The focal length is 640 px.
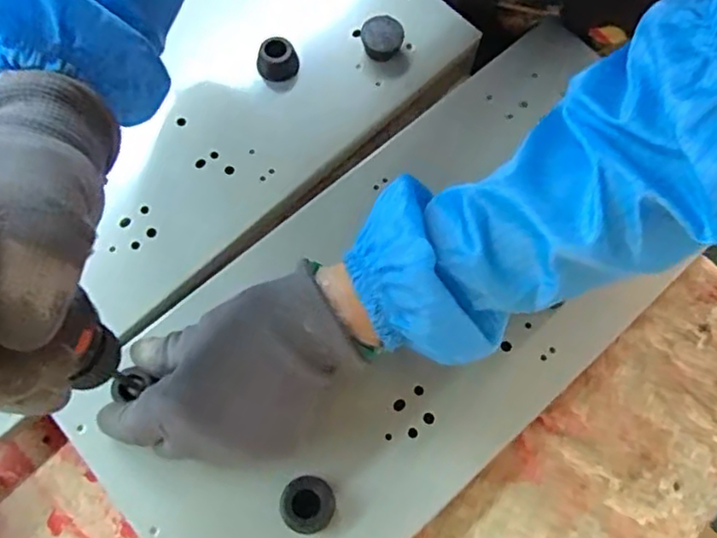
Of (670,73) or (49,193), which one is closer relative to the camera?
(49,193)

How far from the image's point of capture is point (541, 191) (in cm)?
29.6

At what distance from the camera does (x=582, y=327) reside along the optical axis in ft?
1.322

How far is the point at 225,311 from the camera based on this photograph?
0.335 meters

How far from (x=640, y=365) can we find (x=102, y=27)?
0.365m

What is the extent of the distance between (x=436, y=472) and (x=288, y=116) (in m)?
0.260

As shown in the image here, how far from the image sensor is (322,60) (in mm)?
469

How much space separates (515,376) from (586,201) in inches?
5.59

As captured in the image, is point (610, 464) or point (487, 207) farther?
point (610, 464)

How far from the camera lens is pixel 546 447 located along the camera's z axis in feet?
1.314

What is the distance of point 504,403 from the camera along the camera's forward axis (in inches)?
15.23

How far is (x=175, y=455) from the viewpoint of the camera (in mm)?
338

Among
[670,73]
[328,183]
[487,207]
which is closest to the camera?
[670,73]

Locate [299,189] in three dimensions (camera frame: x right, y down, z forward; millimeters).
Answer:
(-41, -55, 436)

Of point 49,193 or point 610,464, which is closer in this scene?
point 49,193

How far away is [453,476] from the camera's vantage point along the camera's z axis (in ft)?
1.220

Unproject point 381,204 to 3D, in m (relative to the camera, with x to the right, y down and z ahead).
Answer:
(0.012, -0.034, 0.332)

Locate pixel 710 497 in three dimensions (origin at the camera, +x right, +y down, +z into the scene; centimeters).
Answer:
(21.8, 14.1, 39.3)

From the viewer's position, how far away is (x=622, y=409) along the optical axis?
0.405 m

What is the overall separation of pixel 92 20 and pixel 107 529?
0.295m

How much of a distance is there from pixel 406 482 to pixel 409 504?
0.012 metres

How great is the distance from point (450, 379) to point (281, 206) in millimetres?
160

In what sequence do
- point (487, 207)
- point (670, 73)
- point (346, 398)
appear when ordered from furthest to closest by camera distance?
point (346, 398) → point (487, 207) → point (670, 73)
